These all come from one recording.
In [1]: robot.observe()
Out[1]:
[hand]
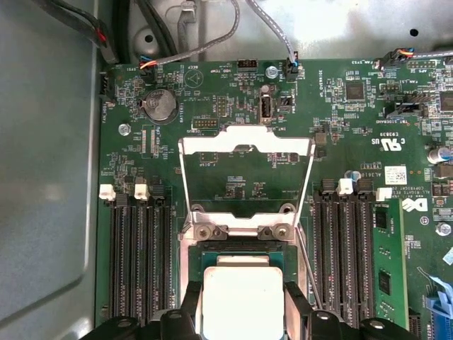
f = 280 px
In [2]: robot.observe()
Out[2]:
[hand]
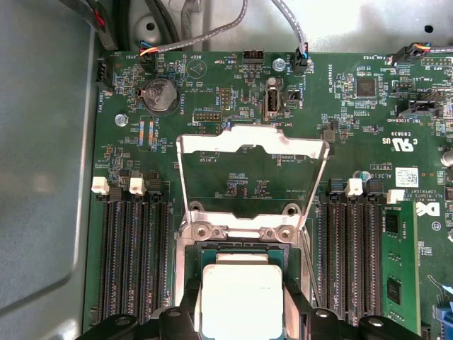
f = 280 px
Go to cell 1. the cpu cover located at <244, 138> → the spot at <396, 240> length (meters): 0.093
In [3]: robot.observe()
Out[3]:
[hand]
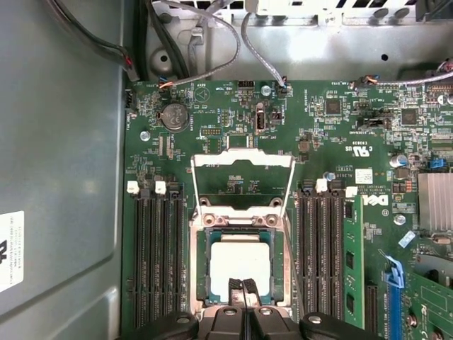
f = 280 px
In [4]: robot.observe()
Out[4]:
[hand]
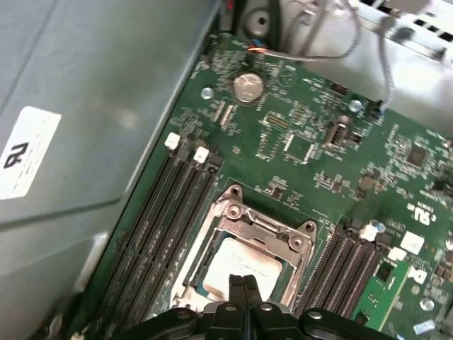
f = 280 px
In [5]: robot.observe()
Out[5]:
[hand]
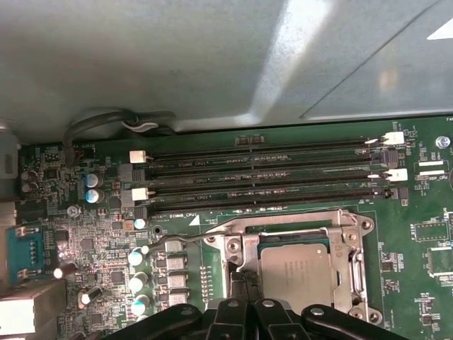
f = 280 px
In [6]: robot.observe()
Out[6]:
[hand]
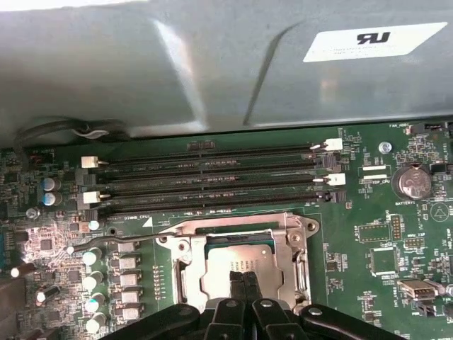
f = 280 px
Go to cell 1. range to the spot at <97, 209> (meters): 0.175
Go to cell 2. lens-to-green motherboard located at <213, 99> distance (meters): 0.169
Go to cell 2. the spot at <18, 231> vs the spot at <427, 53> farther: spot at <427, 53>
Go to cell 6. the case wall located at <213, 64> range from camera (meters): 0.078
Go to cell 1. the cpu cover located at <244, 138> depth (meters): 0.123
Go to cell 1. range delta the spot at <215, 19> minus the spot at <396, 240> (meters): 0.060
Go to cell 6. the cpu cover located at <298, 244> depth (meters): 0.171
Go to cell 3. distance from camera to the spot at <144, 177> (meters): 0.218
